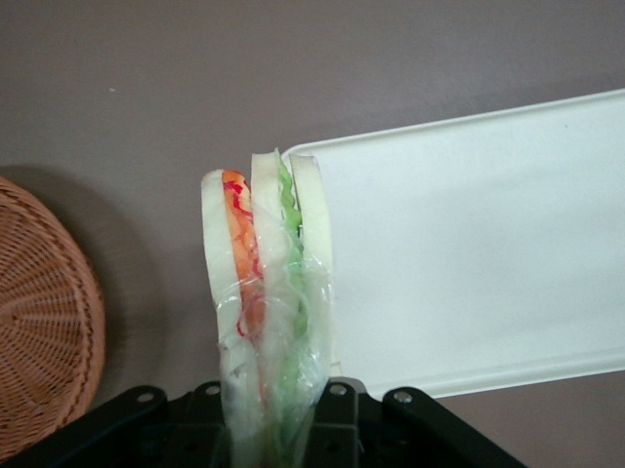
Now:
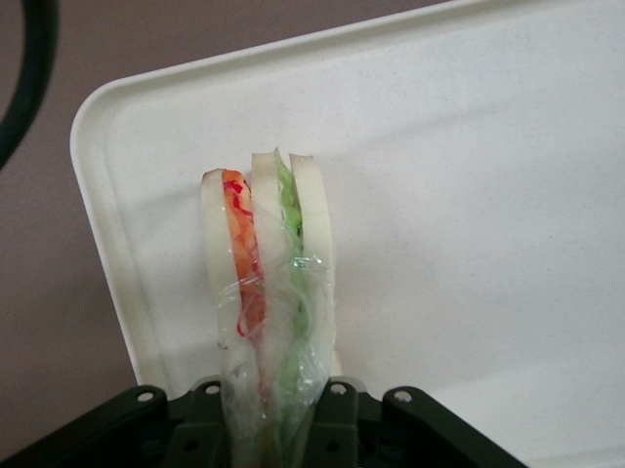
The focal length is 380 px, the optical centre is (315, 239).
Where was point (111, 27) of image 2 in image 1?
[297, 116]
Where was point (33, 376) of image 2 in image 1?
hidden
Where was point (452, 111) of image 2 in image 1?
[475, 169]
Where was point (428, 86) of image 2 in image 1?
[462, 155]
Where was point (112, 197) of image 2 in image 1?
hidden
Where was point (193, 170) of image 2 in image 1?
[335, 193]
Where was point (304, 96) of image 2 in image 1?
[397, 157]
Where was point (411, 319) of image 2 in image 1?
[448, 280]
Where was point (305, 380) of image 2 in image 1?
moved
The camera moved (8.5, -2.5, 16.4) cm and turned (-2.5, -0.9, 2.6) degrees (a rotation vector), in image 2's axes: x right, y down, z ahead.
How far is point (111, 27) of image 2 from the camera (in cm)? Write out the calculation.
Match in image 1: (297, 116)
Lens distortion: small
With the camera's turn undone = (297, 116) rotated by (2.5, 0.9, -2.6) degrees = (297, 98)
Shift in x = 297 - 111 = 186 px
Pixels from centre = 297 - 315 = -18 px
Depth = (focal length · move right - pixels from centre · move ahead) / shift = (380 · 8.5 - (-18) · 16.4) / 186 = (3230 - (-295.2)) / 186 = 3525.2 / 186 = 19.0 cm
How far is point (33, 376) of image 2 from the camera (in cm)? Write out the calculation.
Match in image 1: hidden, so can't triangulate
Estimated depth ≈ 21.8 cm
